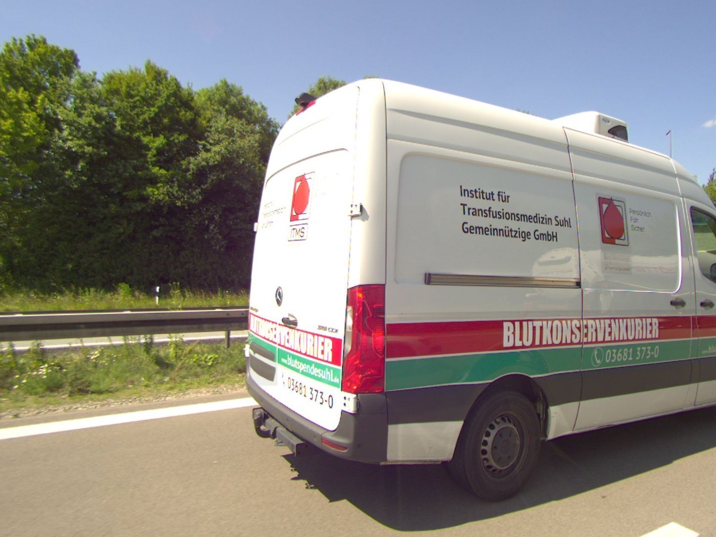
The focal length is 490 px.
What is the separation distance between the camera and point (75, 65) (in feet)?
6.61

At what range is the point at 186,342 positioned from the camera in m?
2.15

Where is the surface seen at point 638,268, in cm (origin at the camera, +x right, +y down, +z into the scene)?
(228, 0, 396)

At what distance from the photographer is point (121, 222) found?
25549 millimetres

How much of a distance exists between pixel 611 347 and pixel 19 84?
4000 millimetres

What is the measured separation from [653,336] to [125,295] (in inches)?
983

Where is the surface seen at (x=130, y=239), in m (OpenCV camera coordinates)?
(-12.61, -1.56, 26.78)

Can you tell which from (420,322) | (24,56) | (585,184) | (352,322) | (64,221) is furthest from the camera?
(64,221)

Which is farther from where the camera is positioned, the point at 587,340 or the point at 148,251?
the point at 148,251

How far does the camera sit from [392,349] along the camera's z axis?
261 centimetres

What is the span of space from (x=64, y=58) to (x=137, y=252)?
27.2 m

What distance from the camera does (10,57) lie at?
1909 millimetres

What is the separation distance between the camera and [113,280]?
26.1m

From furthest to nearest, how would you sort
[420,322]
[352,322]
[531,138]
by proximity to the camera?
[531,138]
[420,322]
[352,322]

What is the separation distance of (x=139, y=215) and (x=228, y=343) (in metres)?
27.8

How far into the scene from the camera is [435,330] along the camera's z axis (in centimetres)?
296

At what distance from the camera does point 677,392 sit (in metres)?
4.29

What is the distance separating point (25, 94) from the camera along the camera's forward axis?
75.4 inches

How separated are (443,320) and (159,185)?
1022 inches

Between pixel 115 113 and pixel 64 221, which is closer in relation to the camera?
pixel 115 113

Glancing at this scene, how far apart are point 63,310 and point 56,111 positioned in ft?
62.0

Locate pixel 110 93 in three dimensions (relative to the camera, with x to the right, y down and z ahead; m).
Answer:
(-1.06, -0.72, 2.07)

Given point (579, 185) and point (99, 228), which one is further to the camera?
point (99, 228)
